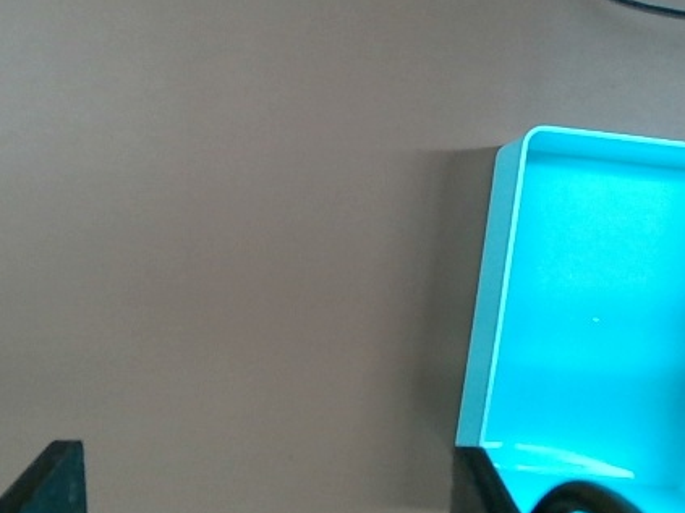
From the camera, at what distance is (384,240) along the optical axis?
1.859 feet

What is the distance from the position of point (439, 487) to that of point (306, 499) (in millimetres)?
125

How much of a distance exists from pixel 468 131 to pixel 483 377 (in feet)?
0.70

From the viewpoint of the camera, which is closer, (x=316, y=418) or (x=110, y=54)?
(x=110, y=54)

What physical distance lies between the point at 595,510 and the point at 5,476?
0.61 m

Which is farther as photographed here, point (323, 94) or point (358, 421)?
point (358, 421)

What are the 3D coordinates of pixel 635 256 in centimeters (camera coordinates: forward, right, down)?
(57.8, 26.5, 0.0)

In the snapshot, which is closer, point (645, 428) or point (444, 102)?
point (444, 102)

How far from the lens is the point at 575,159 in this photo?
564 millimetres

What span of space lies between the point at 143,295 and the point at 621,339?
0.44 m

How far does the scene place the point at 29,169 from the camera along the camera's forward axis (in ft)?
1.78

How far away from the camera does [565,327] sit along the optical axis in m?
0.58

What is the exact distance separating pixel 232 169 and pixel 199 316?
0.14m

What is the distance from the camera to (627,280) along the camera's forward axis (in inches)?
22.87

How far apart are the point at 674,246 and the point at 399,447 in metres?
0.31

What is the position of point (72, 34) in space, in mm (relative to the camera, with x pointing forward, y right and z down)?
(530, -238, -195)

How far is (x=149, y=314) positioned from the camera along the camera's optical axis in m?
0.57

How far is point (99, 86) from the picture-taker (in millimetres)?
537

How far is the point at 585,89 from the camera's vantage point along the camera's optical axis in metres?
0.56

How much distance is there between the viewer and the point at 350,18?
0.54 metres

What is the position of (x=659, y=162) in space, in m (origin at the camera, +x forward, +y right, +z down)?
(0.552, 0.276, -0.082)
